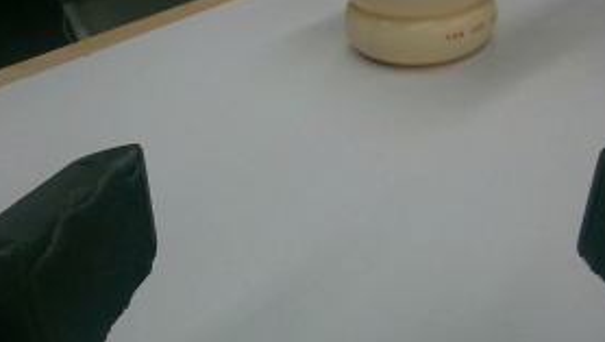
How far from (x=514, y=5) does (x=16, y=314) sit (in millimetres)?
400

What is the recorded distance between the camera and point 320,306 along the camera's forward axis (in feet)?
0.582

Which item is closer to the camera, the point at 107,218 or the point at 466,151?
the point at 107,218

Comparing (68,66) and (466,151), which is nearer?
(466,151)

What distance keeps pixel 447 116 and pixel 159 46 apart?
25.8cm

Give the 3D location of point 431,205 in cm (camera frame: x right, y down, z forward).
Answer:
(5.9, 1.6, 21.1)

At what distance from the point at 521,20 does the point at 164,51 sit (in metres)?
0.281

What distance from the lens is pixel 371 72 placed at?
1.042ft

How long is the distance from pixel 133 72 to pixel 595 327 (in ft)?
1.118

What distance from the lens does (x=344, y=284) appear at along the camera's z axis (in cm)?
18.4

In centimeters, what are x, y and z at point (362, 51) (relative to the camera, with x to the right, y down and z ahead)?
(4.1, -8.2, 32.4)

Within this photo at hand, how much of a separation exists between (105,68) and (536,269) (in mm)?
345

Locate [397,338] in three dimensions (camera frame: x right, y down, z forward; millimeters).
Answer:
(33, 59, 162)

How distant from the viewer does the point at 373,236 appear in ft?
0.660

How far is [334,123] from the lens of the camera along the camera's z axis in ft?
0.901

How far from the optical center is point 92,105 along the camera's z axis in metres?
0.336

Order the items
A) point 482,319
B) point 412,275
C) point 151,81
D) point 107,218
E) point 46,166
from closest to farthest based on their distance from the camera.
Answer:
1. point 107,218
2. point 482,319
3. point 412,275
4. point 46,166
5. point 151,81

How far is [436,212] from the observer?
0.679 ft

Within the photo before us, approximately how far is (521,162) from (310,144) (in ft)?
0.358

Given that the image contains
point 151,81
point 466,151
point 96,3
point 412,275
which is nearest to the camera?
point 412,275

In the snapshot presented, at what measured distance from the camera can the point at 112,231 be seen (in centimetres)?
8.1

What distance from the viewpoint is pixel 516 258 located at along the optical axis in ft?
0.591

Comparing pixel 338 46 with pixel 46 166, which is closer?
pixel 46 166
